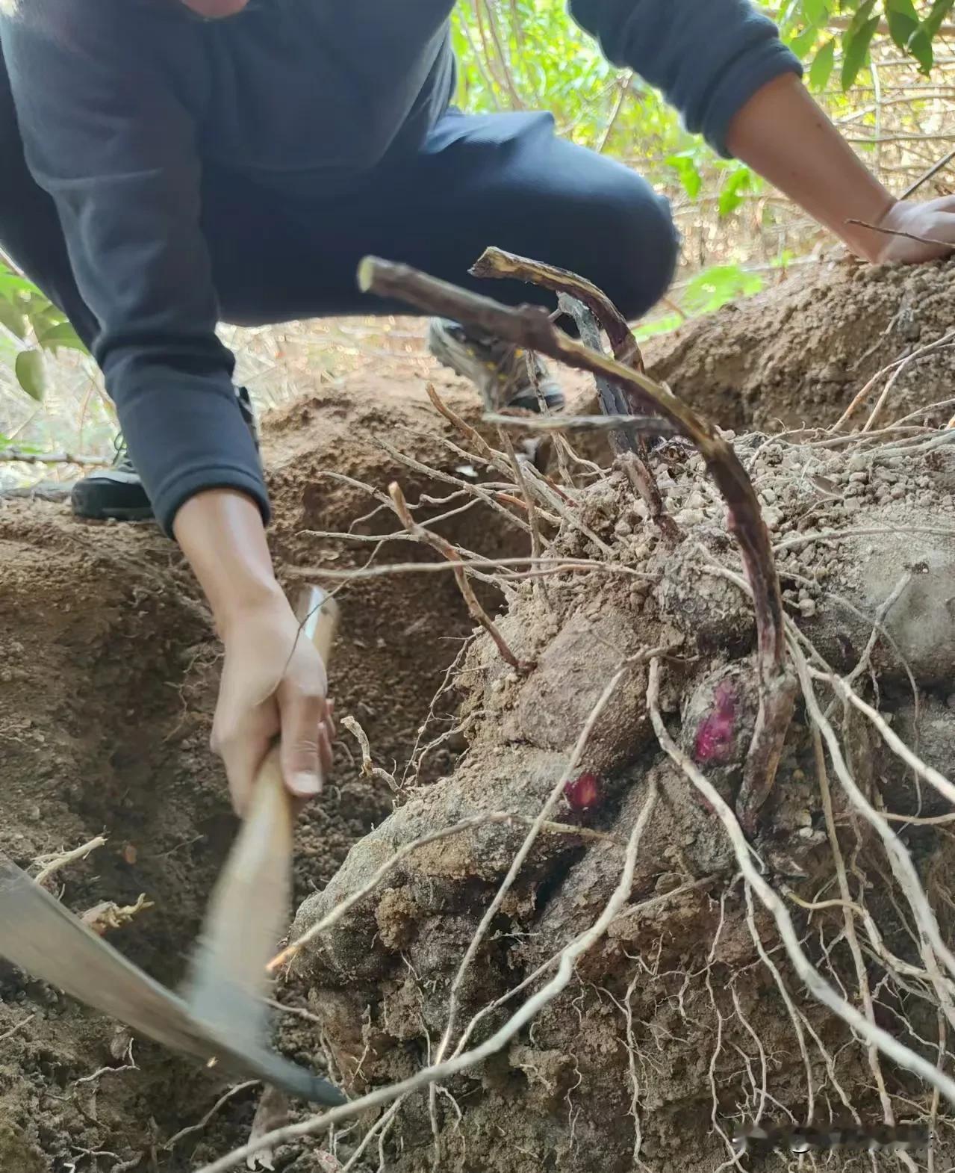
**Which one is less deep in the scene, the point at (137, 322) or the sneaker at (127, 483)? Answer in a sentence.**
Looking at the point at (137, 322) and the sneaker at (127, 483), what sits nearer the lens is the point at (137, 322).

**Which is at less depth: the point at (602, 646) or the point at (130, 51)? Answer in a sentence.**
Measured from the camera, the closer of the point at (602, 646) and the point at (130, 51) is the point at (602, 646).

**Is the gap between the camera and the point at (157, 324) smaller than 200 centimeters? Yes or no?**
yes

